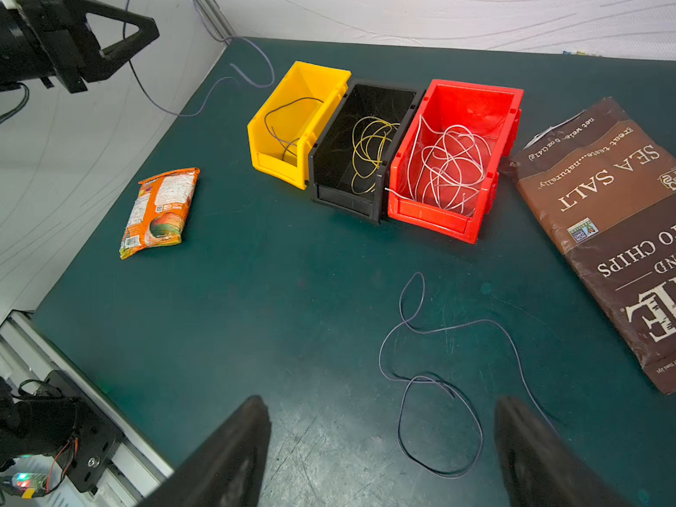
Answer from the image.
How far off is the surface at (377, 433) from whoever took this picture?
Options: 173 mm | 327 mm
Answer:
327 mm
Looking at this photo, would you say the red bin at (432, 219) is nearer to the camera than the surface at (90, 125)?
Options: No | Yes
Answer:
Yes
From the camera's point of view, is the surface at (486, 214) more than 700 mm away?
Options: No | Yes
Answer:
No
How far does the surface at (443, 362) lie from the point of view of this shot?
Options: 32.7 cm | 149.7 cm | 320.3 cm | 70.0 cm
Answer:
32.7 cm
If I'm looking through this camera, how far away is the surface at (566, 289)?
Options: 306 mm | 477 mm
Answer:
306 mm
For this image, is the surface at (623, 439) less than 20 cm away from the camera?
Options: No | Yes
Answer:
No
